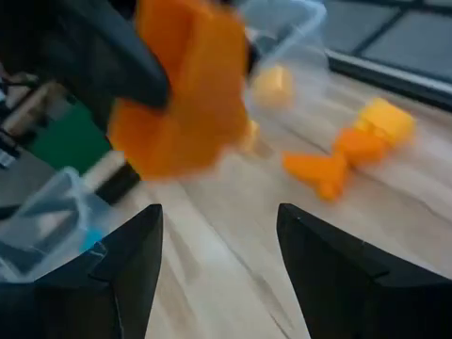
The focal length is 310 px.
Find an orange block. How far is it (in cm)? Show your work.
Location: (363, 149)
Endpoints: (353, 164), (368, 132)
Size in pixels = √((368 - 353)² + (164 - 132)²) = 35 px
Physical size ≈ 4.8 cm
Depth = focal length × physical size / size in pixels = 310 × 4.8 / 35 = 42.5 cm
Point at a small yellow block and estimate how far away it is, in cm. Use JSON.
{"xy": [384, 121], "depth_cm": 42.1}
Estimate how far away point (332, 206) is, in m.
0.426
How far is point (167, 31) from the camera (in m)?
0.099
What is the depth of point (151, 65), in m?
0.094
